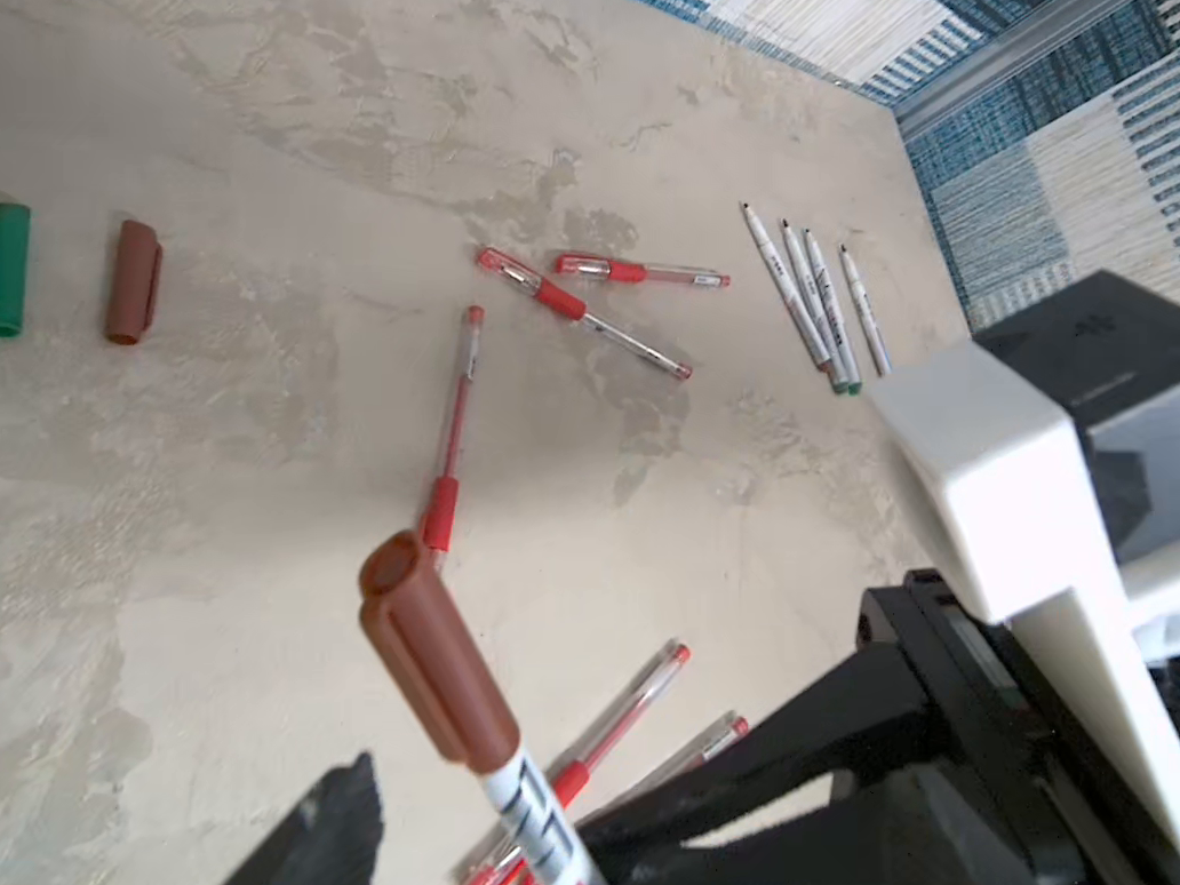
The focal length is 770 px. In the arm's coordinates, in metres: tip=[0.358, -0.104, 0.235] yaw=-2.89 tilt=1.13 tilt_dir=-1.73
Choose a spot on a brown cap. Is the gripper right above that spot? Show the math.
Brown cap: pixel (435, 651)
Going straight down, the gripper lands at: (195, 830)
Error right in the image ≈ -0.016 m (as if seen from straight overhead; perspective puts the point's pixel right of the landing spot)
Error up in the image ≈ 0.022 m
Image right, in the arm's axes = (cos(yaw), sin(yaw)) = (cos(-2.89), sin(-2.89)) = (-0.969, -0.249)
Image up, in the arm's axes = (-sin(yaw), cos(yaw)) = (0.249, -0.969)
Move = error right × image right + error up × image up = -0.016 × (-0.969, -0.249) + 0.022 × (0.249, -0.969) = (0.021, -0.017) m
Goal = tip + move = (0.358, -0.104) + (0.021, -0.017) = (0.379, -0.121) m
Length of the move = √(0.021² + (-0.017)²) = 0.027 m
Lined up (within 0.02 m)? 0.027 ≥ 0.02, so no
